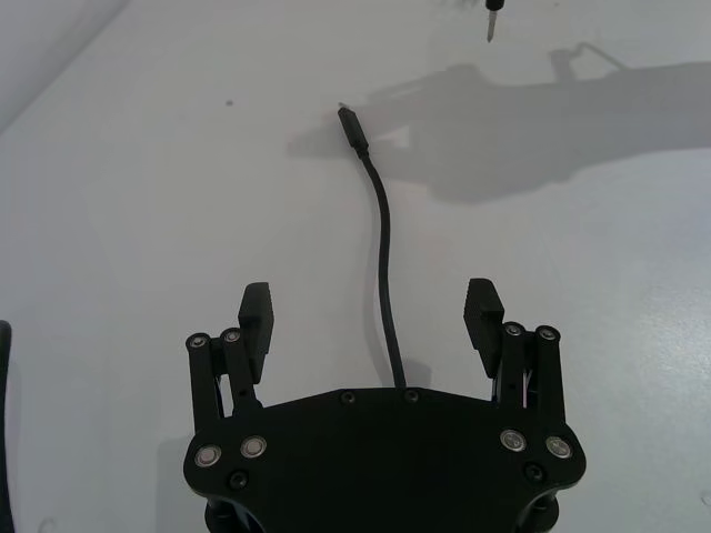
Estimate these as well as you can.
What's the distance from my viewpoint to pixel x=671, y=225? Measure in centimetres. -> 22.6 cm, roughly.
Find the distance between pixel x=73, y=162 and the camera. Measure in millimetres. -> It's 312 mm away.
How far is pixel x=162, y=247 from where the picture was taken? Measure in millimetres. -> Maybe 270 mm.
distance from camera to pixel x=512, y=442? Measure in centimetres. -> 10.6 cm.
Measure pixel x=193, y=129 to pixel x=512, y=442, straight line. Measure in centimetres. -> About 29.0 cm, straight-line.
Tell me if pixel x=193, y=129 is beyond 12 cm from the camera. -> Yes
